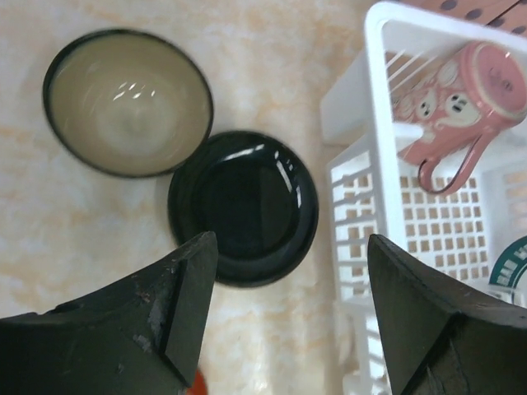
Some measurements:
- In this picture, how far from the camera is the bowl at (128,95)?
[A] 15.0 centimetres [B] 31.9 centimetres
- B
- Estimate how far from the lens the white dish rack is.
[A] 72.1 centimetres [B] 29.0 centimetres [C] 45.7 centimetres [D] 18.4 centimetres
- C
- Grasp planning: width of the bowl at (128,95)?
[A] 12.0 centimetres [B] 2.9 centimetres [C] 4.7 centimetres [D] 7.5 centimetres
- A
